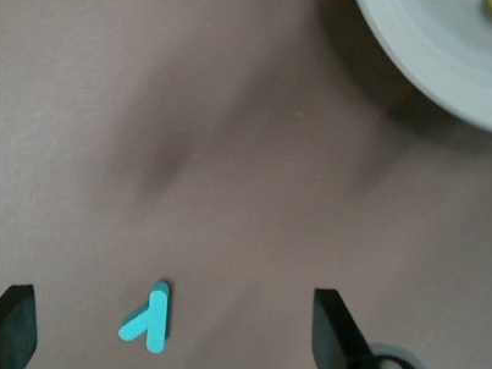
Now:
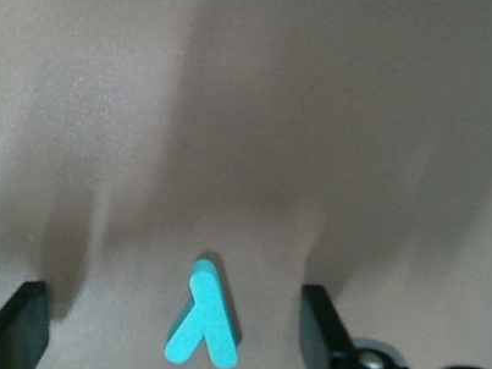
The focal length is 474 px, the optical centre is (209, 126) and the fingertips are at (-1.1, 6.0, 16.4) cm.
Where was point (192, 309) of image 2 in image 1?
[146, 310]
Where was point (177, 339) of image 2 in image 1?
[129, 326]
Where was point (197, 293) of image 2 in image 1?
[152, 302]
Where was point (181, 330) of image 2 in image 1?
[134, 321]
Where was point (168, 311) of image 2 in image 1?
[128, 305]
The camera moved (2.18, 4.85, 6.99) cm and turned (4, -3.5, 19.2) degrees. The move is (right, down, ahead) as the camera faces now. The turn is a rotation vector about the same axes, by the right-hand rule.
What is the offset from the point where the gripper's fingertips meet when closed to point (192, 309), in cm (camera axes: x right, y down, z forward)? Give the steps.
In image 1: (146, 310)
Lens distortion: small
With the camera's turn undone = (146, 310) rotated by (-4, 3.5, -19.2) degrees = (245, 354)
Disparity in x = 245 - 192 = 53 px
Pixels from centre = 245 - 209 = 36 px
Depth = (focal length × move right - pixels from centre × move ahead) / disparity = (474 × 2.18 - 36 × 6.99) / 53 = (1033.32 - 251.64) / 53 = 781.68 / 53 = 14.7 cm
Right of the camera = (x - centre x) × depth / focal length = (192 - 209) × 14.7 / 474 = -0.5 cm
Down from the camera = (y - centre y) × depth / focal length = (309 - 126) × 14.7 / 474 = 5.7 cm
Offset = (right, down, depth) - fingertips = (-0.5, 5.7, 14.7) - (-1.1, 6.0, 16.4) = (0.6, -0.3, -1.7) cm
Between the fingers? yes
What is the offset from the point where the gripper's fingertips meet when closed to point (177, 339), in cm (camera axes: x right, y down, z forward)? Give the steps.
In image 1: (129, 326)
Lens distortion: small
With the camera's turn undone = (129, 326) rotated by (-4, 3.5, -19.2) degrees = (233, 376)
Disparity in x = 233 - 177 = 56 px
Pixels from centre = 233 - 209 = 24 px
Depth = (focal length × move right - pixels from centre × move ahead) / disparity = (474 × 2.18 - 24 × 6.99) / 56 = (1033.32 - 167.76) / 56 = 865.56 / 56 = 15.5 cm
Right of the camera = (x - centre x) × depth / focal length = (177 - 209) × 15.5 / 474 = -1.0 cm
Down from the camera = (y - centre y) × depth / focal length = (339 - 126) × 15.5 / 474 = 7.0 cm
Offset = (right, down, depth) - fingertips = (-1.0, 7.0, 15.5) - (-1.1, 6.0, 16.4) = (0.1, 1.0, -0.9) cm
Between the fingers? yes
